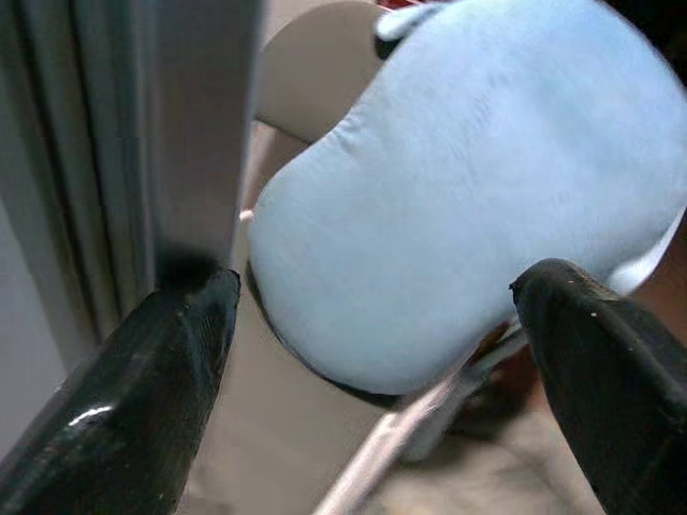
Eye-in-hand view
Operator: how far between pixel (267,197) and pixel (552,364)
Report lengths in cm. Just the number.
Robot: 45.5
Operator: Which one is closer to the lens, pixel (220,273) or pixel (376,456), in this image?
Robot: pixel (220,273)
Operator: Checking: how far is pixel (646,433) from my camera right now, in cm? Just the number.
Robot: 6.1
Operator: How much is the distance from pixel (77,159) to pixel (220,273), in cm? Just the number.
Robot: 3.1
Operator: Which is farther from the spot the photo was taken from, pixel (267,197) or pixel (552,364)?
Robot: pixel (267,197)
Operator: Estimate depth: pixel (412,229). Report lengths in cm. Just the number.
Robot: 41.6
